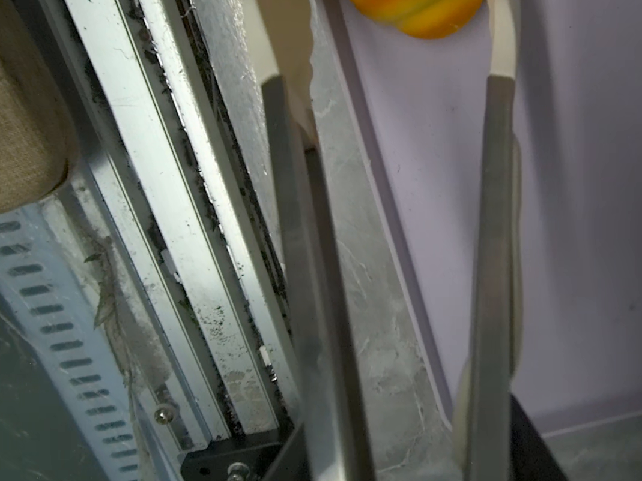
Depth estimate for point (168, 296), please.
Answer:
about 9.6 in
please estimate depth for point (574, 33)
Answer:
about 5.8 in
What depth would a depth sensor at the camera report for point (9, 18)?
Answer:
about 6.9 in
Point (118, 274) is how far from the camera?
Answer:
about 9.3 in
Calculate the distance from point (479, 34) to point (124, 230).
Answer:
about 7.6 in
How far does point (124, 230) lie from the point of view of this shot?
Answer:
about 9.0 in
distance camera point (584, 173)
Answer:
about 6.8 in
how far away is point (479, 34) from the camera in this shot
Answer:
about 6.1 in
